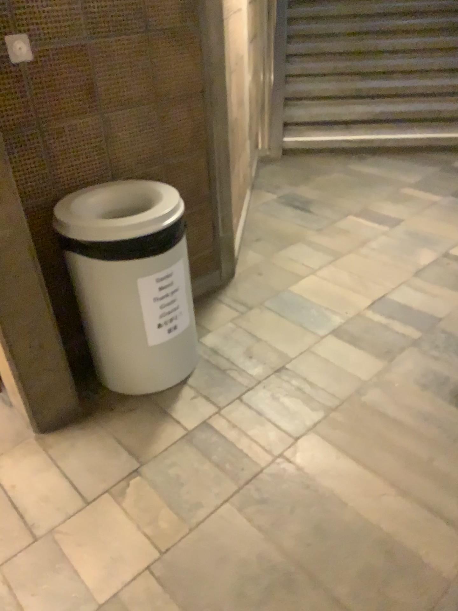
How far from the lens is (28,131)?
1.73 m

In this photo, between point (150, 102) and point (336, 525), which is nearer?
point (336, 525)

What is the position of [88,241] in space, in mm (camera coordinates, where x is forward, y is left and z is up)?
(1639, 459, 190)

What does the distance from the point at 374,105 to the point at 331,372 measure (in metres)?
3.45

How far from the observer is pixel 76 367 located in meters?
1.97

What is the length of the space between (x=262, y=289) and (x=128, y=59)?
1.25 m

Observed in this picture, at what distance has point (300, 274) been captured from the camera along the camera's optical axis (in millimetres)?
2725

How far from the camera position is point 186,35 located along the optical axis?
204 cm

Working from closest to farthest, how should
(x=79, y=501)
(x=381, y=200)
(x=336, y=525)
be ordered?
(x=336, y=525), (x=79, y=501), (x=381, y=200)

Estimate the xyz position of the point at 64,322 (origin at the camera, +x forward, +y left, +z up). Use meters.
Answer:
(1.98, 0.65, -0.09)

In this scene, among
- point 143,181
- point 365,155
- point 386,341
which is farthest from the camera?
point 365,155

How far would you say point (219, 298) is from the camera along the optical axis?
8.44ft

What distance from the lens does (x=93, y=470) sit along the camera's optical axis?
1691mm

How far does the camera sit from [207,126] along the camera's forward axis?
7.46 ft

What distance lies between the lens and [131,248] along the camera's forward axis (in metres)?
1.66

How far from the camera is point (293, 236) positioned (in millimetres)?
3123

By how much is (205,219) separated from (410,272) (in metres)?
1.14

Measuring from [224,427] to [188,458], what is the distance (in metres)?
0.18

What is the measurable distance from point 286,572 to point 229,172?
6.58ft

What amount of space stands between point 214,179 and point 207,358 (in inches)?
34.1

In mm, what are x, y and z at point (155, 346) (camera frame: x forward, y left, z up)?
(1872, 274, -177)

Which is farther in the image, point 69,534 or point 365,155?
point 365,155

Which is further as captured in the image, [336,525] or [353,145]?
[353,145]
